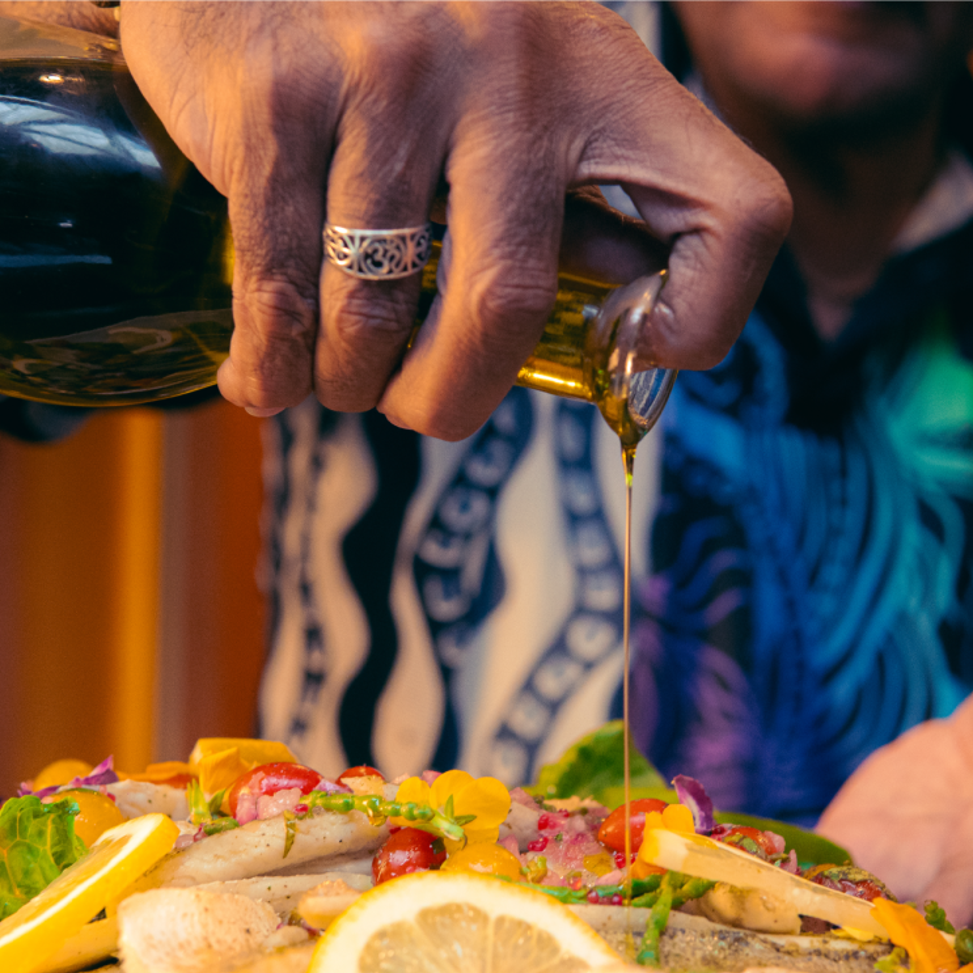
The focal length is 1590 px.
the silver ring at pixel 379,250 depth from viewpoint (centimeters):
32
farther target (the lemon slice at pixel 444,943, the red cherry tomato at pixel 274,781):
red cherry tomato
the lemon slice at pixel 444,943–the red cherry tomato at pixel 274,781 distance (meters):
0.10
